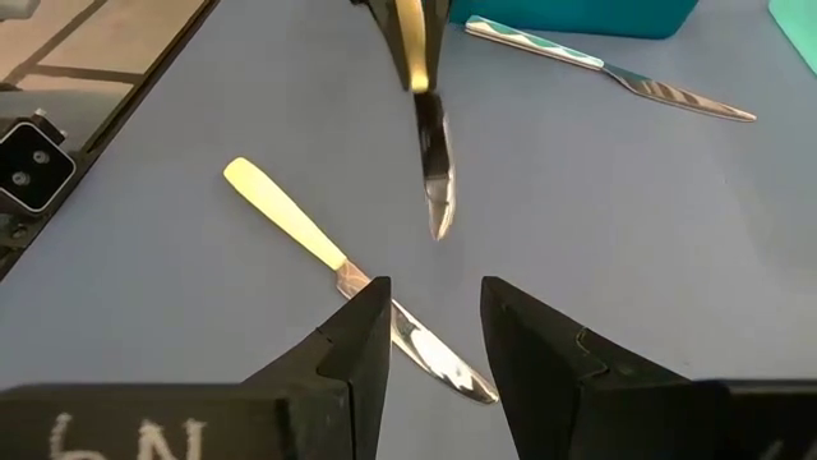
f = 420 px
1. Would a gripper moving from the blade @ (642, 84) to the green-and-white checked handle need to go leftward in the frame? Format: JSON
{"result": "yes"}
2. If the robot was trying to centre the blade, did its aim overshoot to the right? Format: JSON
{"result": "no"}
3. Would a small leftward step of the gripper, as seen by the wrist camera, shrink its side-to-side gap to the green-and-white checked handle? Format: JSON
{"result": "no"}
